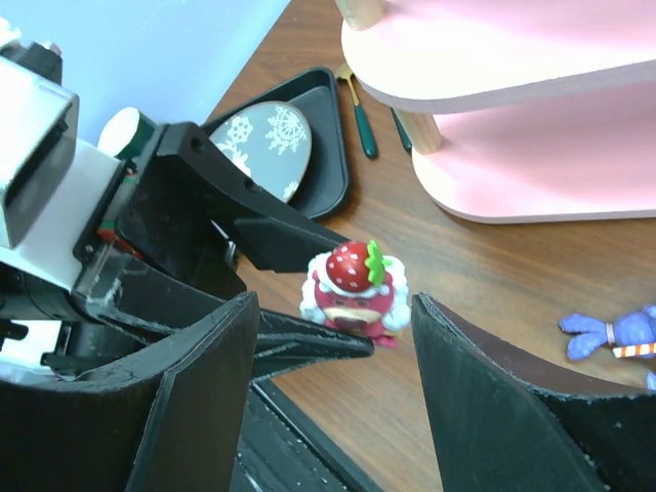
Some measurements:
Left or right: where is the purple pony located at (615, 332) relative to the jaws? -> Right
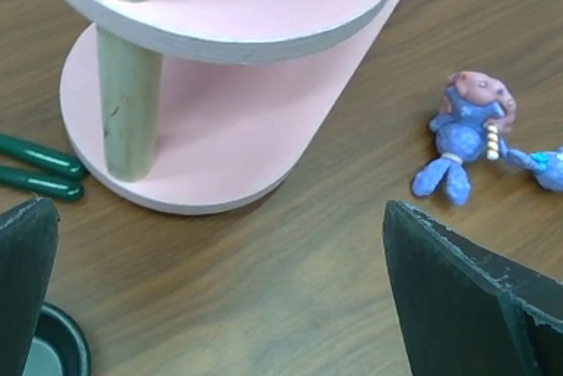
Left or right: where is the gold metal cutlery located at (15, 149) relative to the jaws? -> Left
